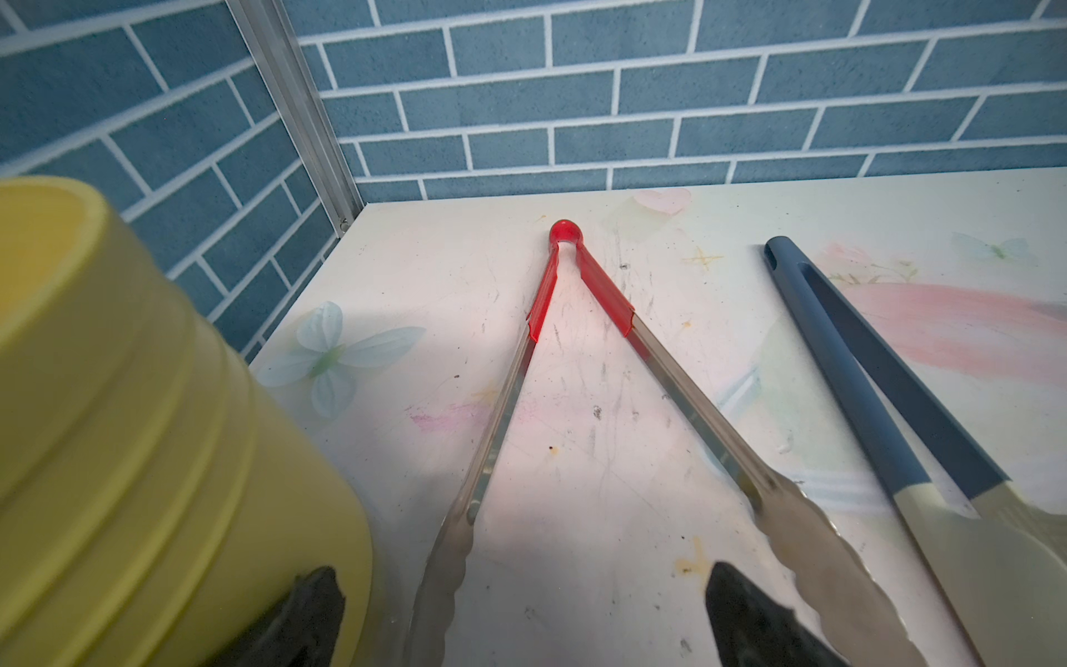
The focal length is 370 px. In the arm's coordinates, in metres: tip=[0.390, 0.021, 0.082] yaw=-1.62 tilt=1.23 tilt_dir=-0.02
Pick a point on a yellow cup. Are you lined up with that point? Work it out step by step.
Yellow cup: pixel (172, 501)
Spot straight below the gripper: (537, 631)
Error right in the picture: about -0.055 m
Error up in the picture: about -0.003 m
Picture right, in the arm's axes = (cos(yaw), sin(yaw)) = (cos(-1.62), sin(-1.62)) = (-0.049, -0.999)
Picture up, in the arm's axes = (-sin(yaw), cos(yaw)) = (0.999, -0.049)
Move = error right * picture right + error up * picture up = -0.055 * (-0.049, -0.999) + (-0.003) * (0.999, -0.049) = (0.000, 0.055) m
New position = tip + move = (0.390, 0.021) + (0.000, 0.055) = (0.390, 0.076) m
Distance to move = sqrt(0.000^2 + 0.055^2) = 0.055 m
Lined up (within 0.02 m)? 0.055 >= 0.02, so no
